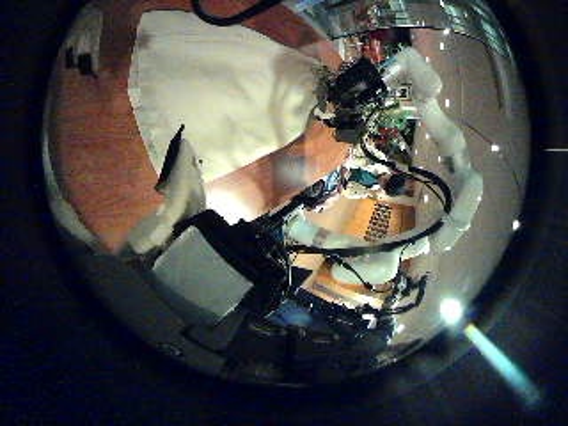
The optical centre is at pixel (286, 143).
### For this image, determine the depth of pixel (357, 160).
1.118 m

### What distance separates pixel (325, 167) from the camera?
0.572 m

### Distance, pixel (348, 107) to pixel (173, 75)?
0.384 m

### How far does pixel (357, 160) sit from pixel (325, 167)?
0.723 m

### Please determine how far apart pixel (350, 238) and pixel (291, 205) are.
0.266 m

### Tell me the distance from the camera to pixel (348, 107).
0.337 m

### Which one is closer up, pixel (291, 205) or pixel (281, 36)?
pixel (281, 36)

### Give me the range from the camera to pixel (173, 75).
0.139 m

